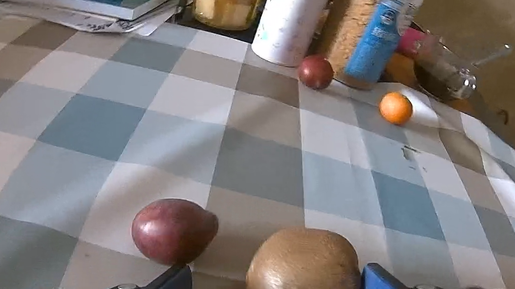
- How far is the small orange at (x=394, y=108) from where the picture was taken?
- About 35.8 cm from the camera.
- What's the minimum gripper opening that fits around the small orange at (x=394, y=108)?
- I'd estimate 3.8 cm.
